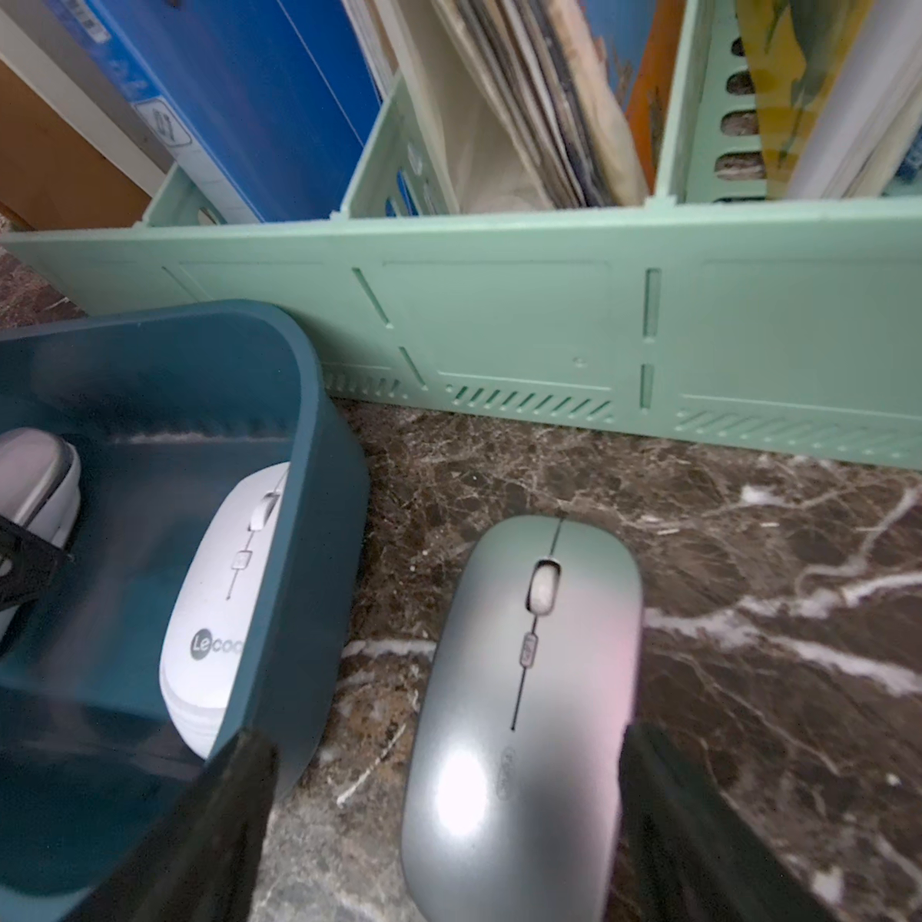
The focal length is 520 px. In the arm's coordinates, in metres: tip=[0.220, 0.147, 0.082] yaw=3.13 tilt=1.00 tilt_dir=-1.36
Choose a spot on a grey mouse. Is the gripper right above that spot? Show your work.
Grey mouse: pixel (537, 654)
Spot straight below the gripper: (501, 761)
Offset right in the image ≈ 0.012 m
Offset up in the image ≈ 0.025 m
Image right, in the arm's axes = (cos(yaw), sin(yaw)) = (cos(3.13), sin(3.13)) = (-1.000, 0.012)
Image up, in the arm's axes = (-sin(yaw), cos(yaw)) = (-0.012, -1.000)
Move = offset right * image right + offset up * image up = 0.012 * (-1.000, 0.012) + 0.025 * (-0.012, -1.000) = (-0.012, -0.025) m
Target = tip + move = (0.220, 0.147) + (-0.012, -0.025) = (0.208, 0.122) m
Distance to move = sqrt((-0.012)^2 + (-0.025)^2) = 0.028 m
Lined up (within 0.02 m)? 0.028 >= 0.02, so no
